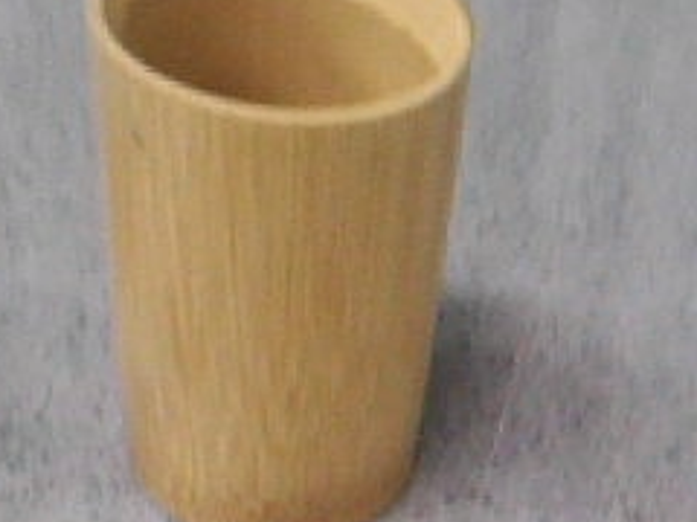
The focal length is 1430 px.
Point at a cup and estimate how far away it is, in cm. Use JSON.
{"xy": [280, 47], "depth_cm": 34.4}
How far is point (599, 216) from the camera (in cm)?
48.3
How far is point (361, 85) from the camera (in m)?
0.338
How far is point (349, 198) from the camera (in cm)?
28.7
